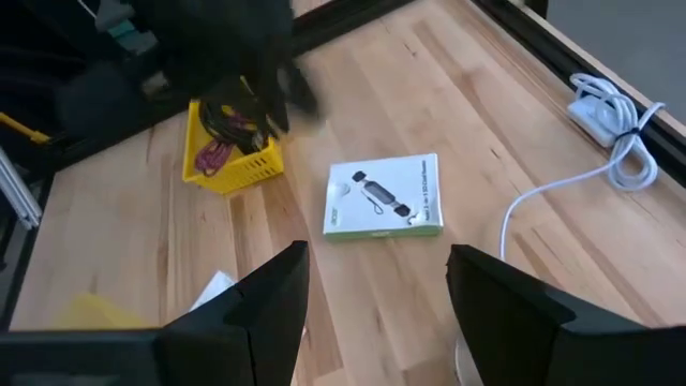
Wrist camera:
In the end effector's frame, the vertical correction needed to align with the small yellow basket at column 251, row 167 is 0.057 m down.
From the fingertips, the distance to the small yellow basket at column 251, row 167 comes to 0.326 m.
